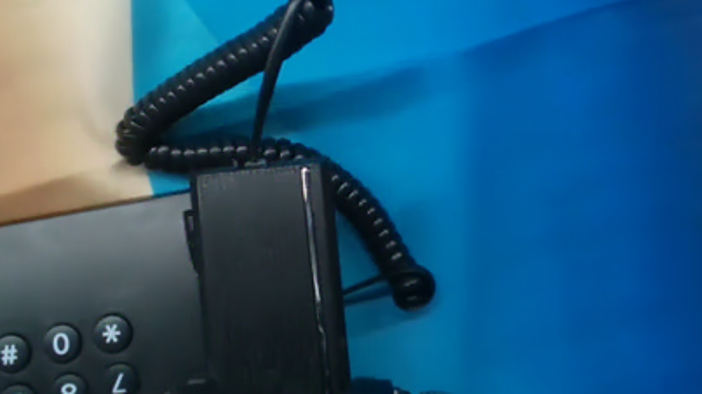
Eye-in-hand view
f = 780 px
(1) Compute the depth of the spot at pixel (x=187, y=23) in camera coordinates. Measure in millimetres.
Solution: From the lens, the spot at pixel (x=187, y=23) is about 289 millimetres away.
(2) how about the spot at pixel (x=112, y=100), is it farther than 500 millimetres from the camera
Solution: No.
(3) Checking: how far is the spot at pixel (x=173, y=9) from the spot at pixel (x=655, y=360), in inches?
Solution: The 3D distance between the spot at pixel (x=173, y=9) and the spot at pixel (x=655, y=360) comes to 9.7 inches.
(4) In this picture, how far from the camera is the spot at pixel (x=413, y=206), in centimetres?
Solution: From the viewpoint of this photo, the spot at pixel (x=413, y=206) is 31.8 centimetres away.
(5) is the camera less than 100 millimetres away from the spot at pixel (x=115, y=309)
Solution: No.
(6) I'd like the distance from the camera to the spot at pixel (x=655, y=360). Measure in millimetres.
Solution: Measured from the camera, the spot at pixel (x=655, y=360) is 345 millimetres away.
